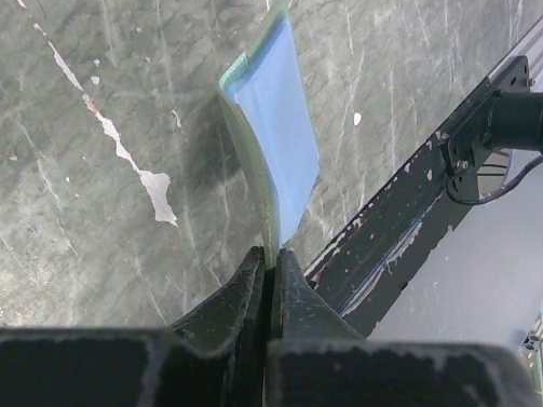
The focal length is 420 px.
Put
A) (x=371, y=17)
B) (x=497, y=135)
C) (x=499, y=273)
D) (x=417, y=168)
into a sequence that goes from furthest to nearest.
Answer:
(x=499, y=273) > (x=497, y=135) > (x=417, y=168) > (x=371, y=17)

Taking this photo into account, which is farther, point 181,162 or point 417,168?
point 417,168

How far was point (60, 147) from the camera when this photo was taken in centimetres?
21.4

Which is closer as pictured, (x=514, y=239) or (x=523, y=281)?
(x=514, y=239)

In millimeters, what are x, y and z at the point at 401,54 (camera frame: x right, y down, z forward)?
(114, -131, 365)

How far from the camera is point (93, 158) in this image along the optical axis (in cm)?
22.4

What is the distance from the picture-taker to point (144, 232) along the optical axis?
248 mm

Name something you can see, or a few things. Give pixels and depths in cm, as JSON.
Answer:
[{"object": "holder", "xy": [273, 127], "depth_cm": 19.1}]

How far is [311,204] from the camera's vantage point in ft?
1.078

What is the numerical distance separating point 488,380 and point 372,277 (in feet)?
1.218

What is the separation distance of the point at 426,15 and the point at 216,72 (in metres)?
0.232

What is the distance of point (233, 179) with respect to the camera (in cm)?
28.0

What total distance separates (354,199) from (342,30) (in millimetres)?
135

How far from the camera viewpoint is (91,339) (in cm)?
3.3

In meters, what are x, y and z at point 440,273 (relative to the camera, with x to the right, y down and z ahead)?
(0.194, 0.080, 0.472)

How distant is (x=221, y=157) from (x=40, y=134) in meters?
0.102

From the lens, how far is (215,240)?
280mm

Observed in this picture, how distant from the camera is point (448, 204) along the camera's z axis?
1.483 feet
